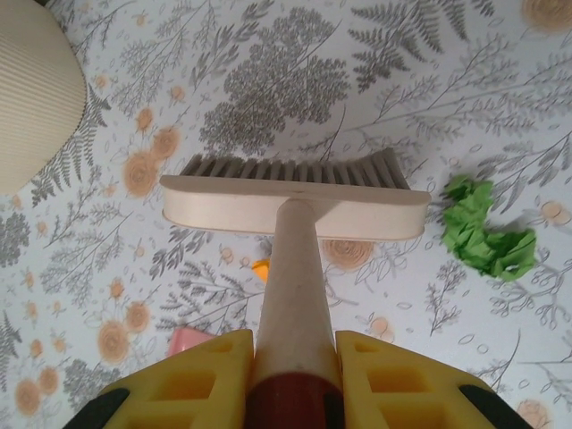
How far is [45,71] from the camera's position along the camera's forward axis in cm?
34.1

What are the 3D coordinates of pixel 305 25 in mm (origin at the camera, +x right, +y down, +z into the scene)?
(14, -161, 296)

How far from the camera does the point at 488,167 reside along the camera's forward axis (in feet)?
0.787

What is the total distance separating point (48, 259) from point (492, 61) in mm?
471

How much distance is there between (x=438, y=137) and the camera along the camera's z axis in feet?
0.829

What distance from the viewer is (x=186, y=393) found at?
0.075m

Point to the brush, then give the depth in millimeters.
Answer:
(293,201), 183 millimeters

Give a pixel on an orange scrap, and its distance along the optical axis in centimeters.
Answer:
(259, 269), 27.1 centimeters

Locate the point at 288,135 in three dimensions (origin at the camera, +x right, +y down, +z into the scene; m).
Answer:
(0.000, -0.067, 0.296)

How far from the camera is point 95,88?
38.2cm

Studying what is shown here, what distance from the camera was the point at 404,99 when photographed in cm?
26.3

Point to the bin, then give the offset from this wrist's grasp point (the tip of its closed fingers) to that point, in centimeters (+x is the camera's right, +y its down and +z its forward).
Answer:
(31, 98), offset (-24.9, -14.7, 23.9)

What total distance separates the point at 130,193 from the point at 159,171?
41 mm

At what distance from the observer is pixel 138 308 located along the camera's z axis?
0.342m

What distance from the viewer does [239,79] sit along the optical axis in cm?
31.6

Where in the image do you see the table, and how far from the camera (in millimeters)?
(500, 80), 240 millimeters

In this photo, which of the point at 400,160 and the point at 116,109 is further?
the point at 116,109

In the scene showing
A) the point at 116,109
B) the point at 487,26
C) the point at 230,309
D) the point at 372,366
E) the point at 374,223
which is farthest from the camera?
the point at 116,109

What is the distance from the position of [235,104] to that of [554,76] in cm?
24.1

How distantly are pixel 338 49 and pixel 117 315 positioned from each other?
1.072ft

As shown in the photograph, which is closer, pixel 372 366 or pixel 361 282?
pixel 372 366
